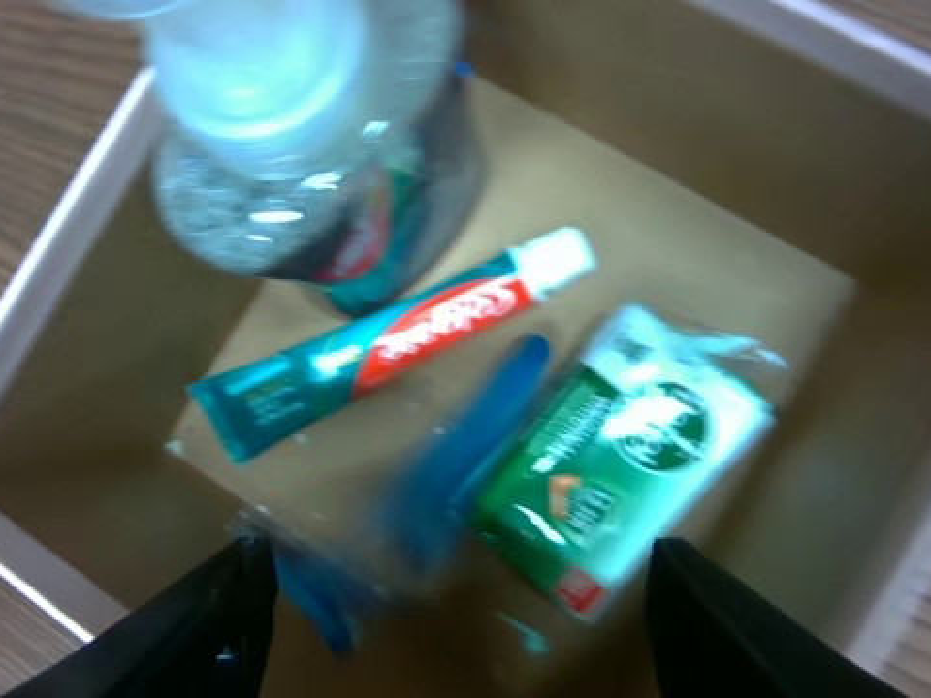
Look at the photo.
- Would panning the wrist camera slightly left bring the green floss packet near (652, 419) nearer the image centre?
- no
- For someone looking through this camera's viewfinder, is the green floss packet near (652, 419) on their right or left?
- right
